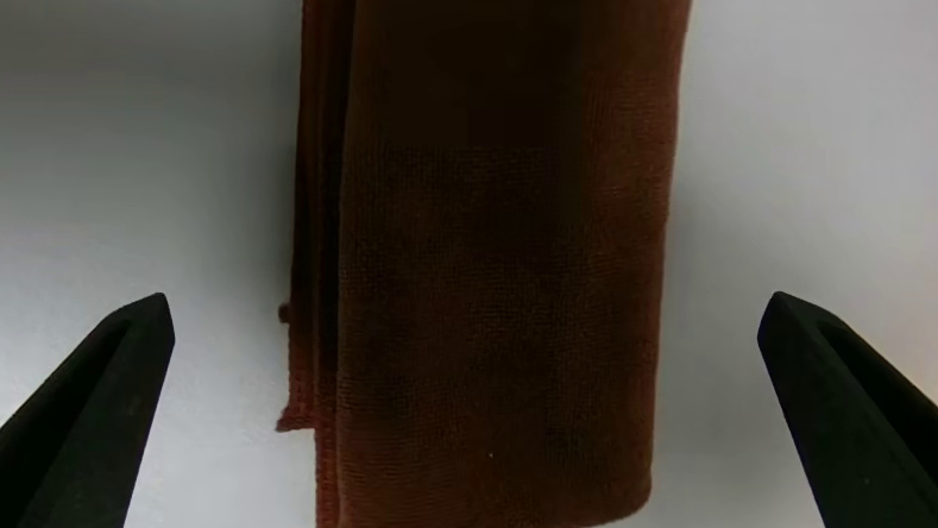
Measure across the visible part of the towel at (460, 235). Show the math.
Real span ≈ 9.5 cm
Edge pixels: (295, 225), (663, 248)
Span in pixels = sqrt((663 - 295)^2 + (248 - 225)^2) = 369 px
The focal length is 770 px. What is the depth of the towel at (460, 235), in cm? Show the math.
Depth = focal length * real span / span in pixels = 770 * 9.5 / 369 = 19.8 cm
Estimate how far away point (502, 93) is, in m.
0.173
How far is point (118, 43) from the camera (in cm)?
18.1
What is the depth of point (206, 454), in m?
0.212
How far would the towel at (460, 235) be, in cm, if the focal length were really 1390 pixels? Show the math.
Depth = focal length * real span / span in pixels = 1390 * 9.5 / 369 = 35.8 cm
